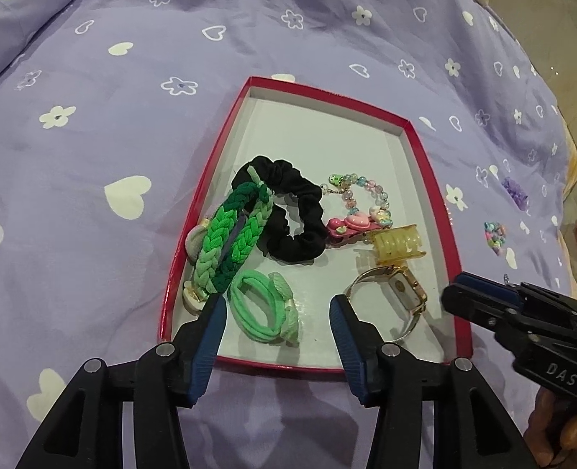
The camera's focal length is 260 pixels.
[INFO] the spot at pixel 410,86 depth beyond the spot at pixel 228,277: 23.7 centimetres.
[INFO] range the spot at pixel 453,100 to the spot at pixel 410,86: 14.4 centimetres.
[INFO] distant one of the spot at pixel 453,100, the spot at pixel 215,271: The spot at pixel 453,100.
[INFO] closer: the spot at pixel 473,216 or the spot at pixel 289,280: The spot at pixel 289,280.
[INFO] depth at the spot at pixel 398,337: 16.6 centimetres.
